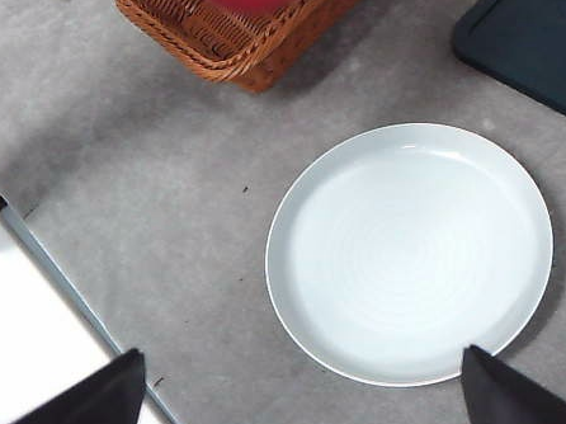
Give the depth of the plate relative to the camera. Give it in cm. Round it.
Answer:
Close to 38 cm.
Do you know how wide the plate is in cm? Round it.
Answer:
Somewhere near 19 cm.
